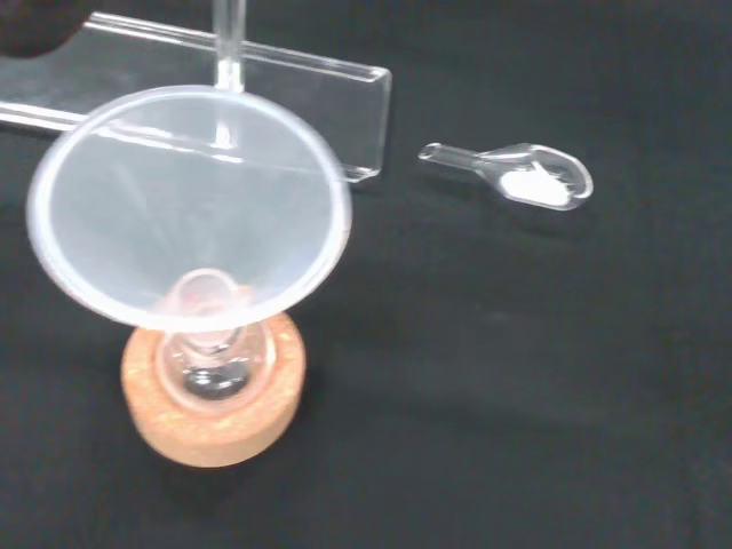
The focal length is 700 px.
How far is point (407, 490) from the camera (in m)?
0.350
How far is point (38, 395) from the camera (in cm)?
35.0
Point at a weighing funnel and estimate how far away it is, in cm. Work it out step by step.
Position in the image: (515, 174)
Edge pixels: (425, 147), (592, 189)
Span in the image = √((592 − 425)² + (189 − 147)²) = 172 px
Actual span ≈ 11.7 cm
Depth = focal length × actual span / span in the image = 700 × 11.7 / 172 = 47.6 cm
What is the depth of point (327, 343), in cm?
38.7
